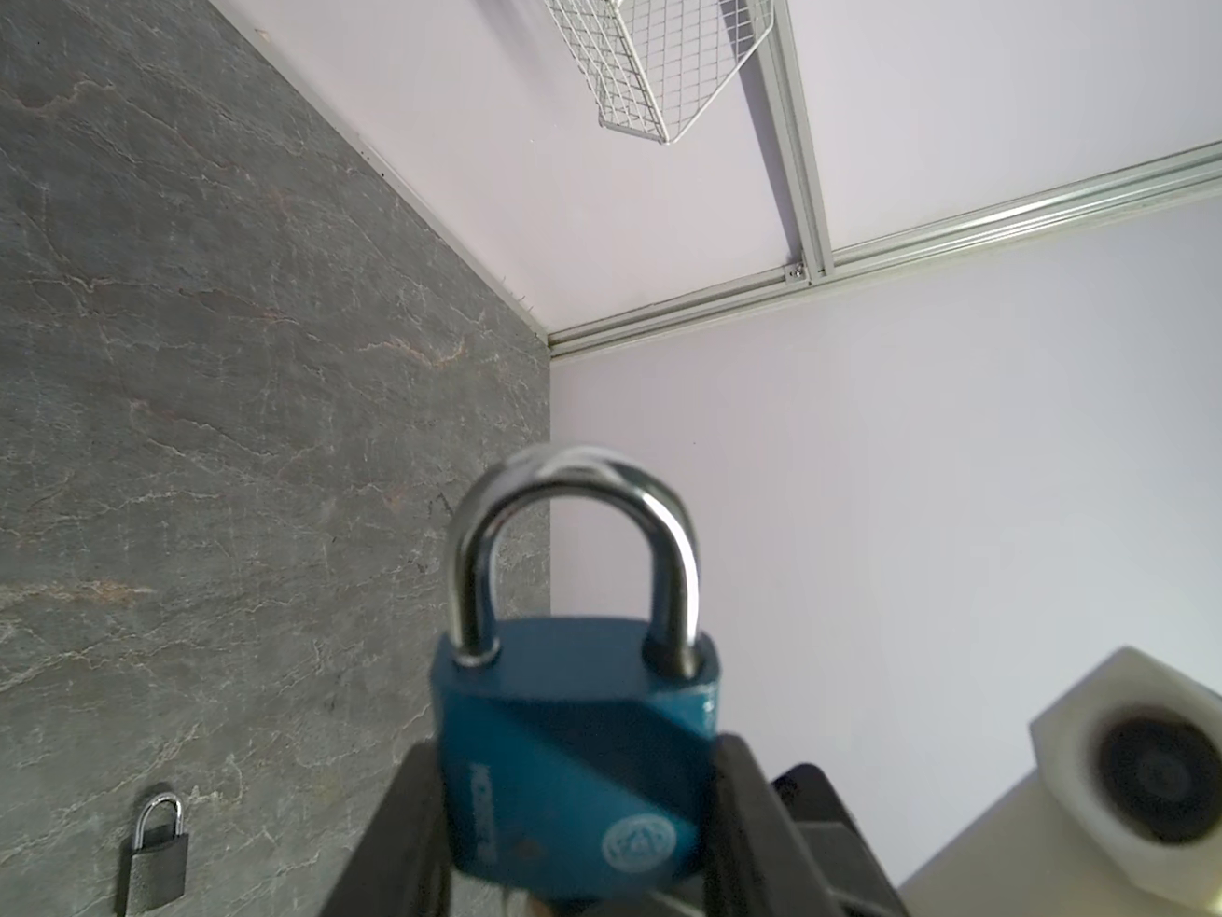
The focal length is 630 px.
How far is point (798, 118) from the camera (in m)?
0.60
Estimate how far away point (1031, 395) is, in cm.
69.8
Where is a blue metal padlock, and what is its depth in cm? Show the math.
Pixel: (574, 703)
Opposite edges: (575, 447), (575, 899)
Size in pixels = 899 - 447 = 452 px
Actual size: about 6.0 cm
Distance = focal length * actual size / size in pixels = 630 * 6.0 / 452 = 8.4 cm
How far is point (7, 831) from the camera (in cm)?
29.0
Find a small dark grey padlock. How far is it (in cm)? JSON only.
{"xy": [157, 859], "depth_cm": 33.7}
